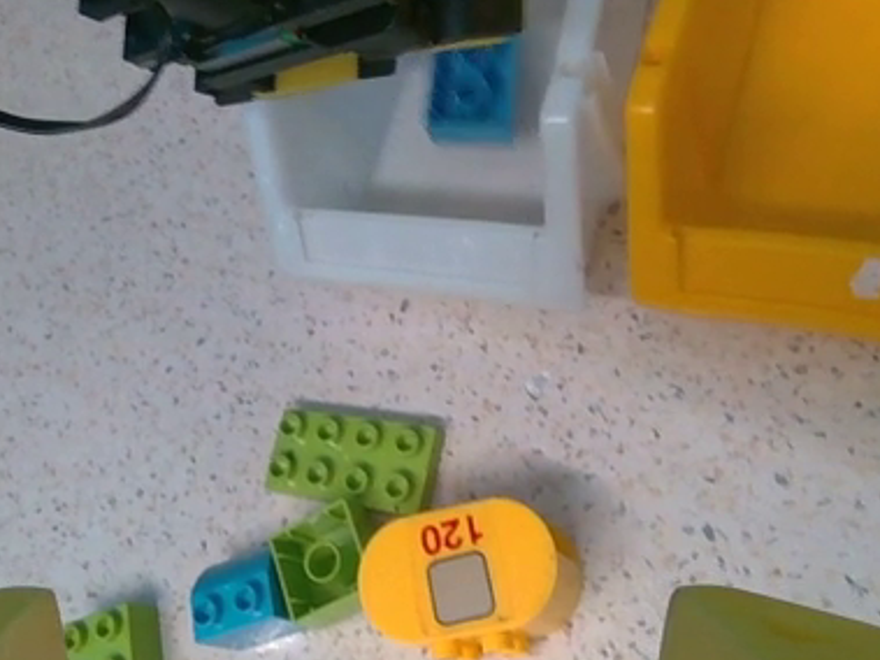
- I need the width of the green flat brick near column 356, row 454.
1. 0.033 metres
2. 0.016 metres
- 1
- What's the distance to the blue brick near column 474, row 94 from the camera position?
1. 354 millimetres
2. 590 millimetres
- 1
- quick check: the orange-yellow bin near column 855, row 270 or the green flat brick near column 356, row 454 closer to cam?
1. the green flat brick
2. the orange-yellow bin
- 2
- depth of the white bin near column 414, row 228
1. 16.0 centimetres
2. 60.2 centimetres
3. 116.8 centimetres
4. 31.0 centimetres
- 4
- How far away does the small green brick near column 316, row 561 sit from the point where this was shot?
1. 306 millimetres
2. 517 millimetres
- 1
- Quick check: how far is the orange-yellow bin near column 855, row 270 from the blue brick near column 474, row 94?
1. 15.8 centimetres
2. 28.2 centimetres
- 1
